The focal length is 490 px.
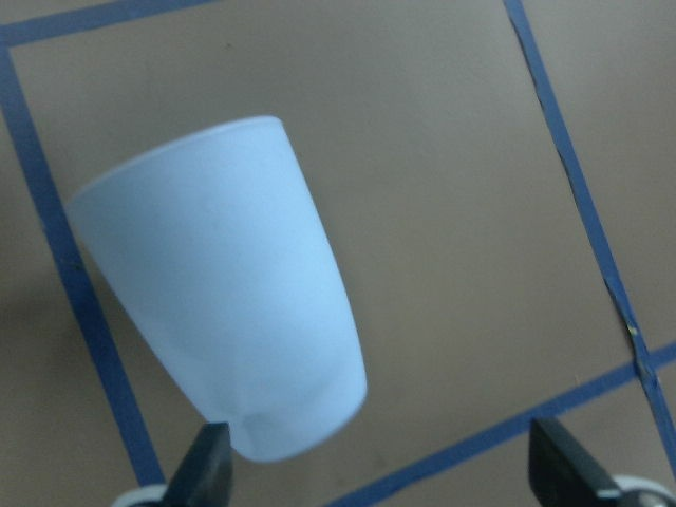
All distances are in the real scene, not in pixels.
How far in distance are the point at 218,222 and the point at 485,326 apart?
0.14 metres

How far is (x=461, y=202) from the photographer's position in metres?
0.24

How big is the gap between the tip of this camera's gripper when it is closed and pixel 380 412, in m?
0.06

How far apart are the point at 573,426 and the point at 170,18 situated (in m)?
0.27

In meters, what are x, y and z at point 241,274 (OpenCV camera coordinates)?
(-0.032, 0.006, 0.160)

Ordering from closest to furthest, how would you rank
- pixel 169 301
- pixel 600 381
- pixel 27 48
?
pixel 169 301
pixel 27 48
pixel 600 381

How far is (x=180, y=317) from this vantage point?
161mm

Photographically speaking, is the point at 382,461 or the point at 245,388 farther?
the point at 382,461

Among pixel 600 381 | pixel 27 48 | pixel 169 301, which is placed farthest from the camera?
pixel 600 381

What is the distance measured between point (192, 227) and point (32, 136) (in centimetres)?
9.7

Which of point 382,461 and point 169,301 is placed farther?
point 382,461

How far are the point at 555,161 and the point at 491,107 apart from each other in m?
0.04

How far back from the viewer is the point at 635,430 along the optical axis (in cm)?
25.2

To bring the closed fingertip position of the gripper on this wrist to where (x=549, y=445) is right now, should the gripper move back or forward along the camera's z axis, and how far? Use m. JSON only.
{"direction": "back", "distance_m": 0.029}

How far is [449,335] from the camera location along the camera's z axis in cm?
23.3

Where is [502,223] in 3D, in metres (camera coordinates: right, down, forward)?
(0.081, -0.016, 0.243)

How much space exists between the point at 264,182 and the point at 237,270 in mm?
31

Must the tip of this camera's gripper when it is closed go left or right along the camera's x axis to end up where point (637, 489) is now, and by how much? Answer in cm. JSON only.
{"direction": "right", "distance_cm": 5.3}

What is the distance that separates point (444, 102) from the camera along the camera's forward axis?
240mm

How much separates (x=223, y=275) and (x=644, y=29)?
0.27 meters

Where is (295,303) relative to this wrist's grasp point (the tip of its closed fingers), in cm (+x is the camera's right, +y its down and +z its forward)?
(-2.7, -4.1, 0.9)

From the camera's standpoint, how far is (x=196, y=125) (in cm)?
21.2

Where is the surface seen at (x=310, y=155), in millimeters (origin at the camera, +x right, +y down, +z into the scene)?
(-13, -45, 223)

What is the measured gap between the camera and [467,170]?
0.790 feet

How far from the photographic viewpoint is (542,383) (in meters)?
0.24

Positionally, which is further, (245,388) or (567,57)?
(567,57)

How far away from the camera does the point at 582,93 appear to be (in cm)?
26.0
